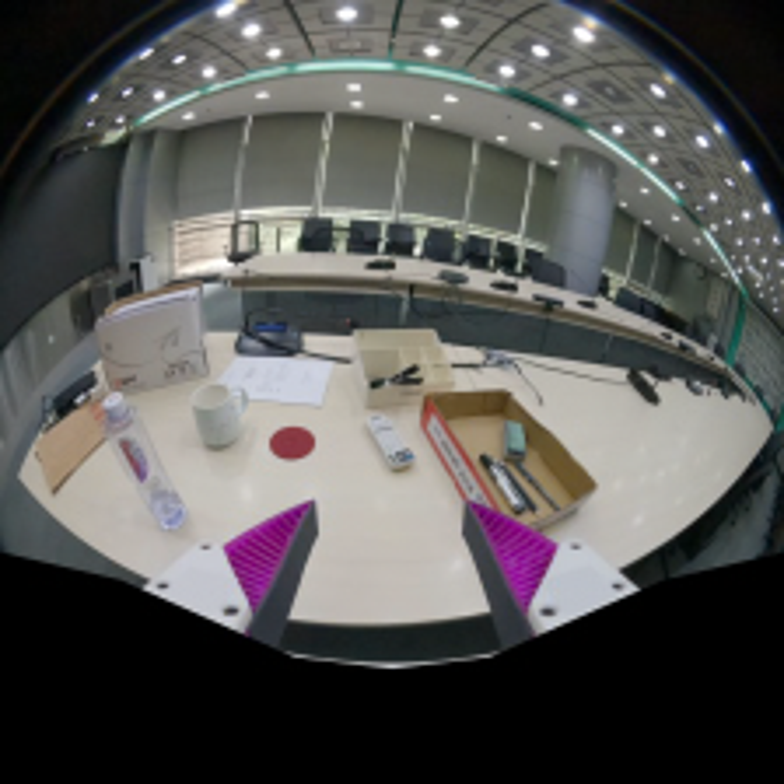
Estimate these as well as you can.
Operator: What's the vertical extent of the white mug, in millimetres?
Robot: approx. 99 mm
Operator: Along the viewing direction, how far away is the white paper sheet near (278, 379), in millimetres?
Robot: approx. 735 mm
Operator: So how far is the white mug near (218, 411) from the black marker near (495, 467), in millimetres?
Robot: approx. 520 mm
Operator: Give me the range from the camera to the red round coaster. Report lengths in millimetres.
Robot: approx. 561 mm
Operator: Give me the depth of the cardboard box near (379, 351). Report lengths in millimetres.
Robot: approx. 724 mm
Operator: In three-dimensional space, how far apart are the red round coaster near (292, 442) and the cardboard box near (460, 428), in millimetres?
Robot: approx. 356 mm
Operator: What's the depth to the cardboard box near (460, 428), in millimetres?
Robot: approx. 660 mm
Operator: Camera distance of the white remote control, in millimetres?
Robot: approx. 538 mm
